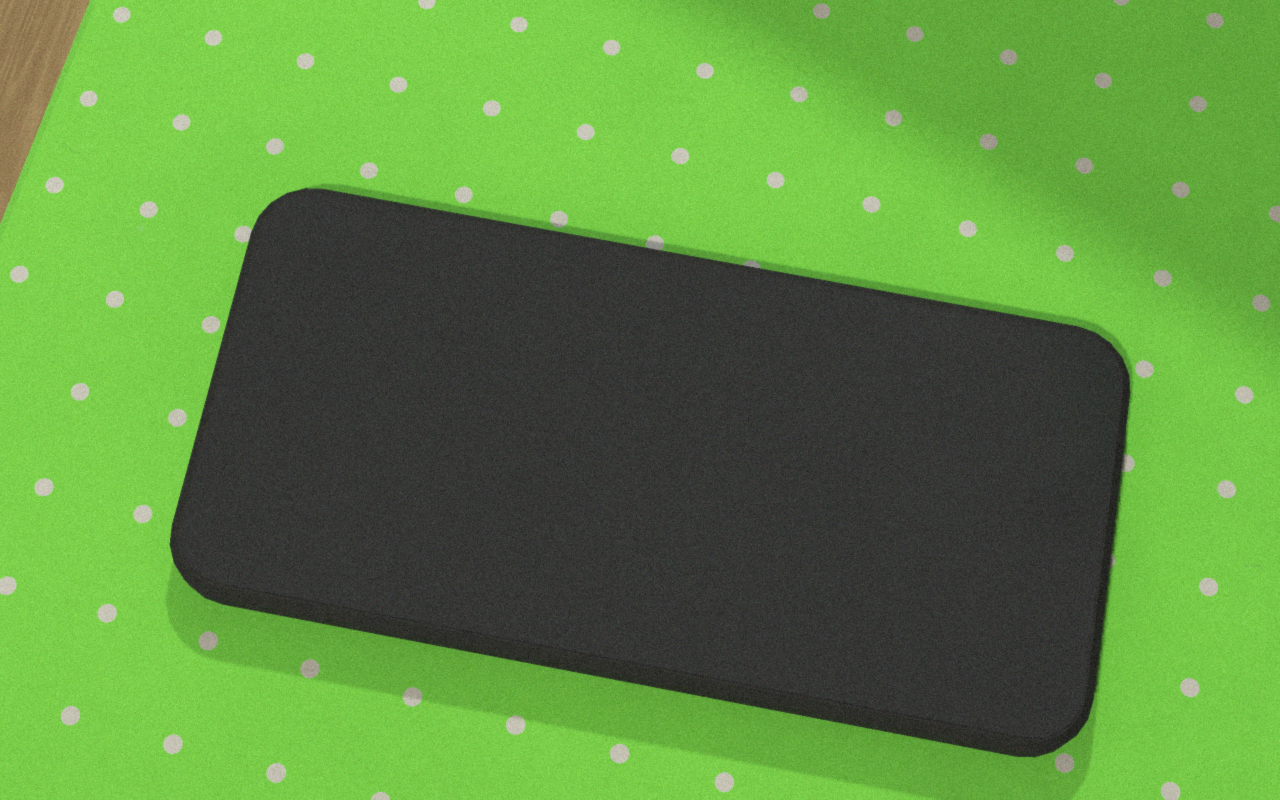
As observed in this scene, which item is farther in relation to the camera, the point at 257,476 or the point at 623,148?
the point at 623,148

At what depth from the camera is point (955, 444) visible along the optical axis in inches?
12.42

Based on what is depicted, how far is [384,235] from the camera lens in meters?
0.325

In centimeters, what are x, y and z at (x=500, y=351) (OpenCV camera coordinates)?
(-2.2, -0.8, 31.9)

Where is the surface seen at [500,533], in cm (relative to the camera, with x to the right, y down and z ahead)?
(-2.2, 2.1, 31.0)

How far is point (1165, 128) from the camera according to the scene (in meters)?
0.342

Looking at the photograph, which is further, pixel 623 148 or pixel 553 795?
pixel 623 148

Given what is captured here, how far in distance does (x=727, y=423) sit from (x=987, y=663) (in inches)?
2.14

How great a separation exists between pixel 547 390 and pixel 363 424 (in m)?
0.029

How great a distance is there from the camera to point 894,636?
306mm

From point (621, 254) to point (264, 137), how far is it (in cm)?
6.5

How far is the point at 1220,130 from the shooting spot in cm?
34.2

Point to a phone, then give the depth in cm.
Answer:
[661, 471], 31.3 cm

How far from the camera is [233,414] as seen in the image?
1.034 feet

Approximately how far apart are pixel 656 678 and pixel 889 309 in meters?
0.070

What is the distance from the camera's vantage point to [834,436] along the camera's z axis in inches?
12.42

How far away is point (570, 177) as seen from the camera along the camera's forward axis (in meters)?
0.337

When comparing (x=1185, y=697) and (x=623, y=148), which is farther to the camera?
(x=623, y=148)
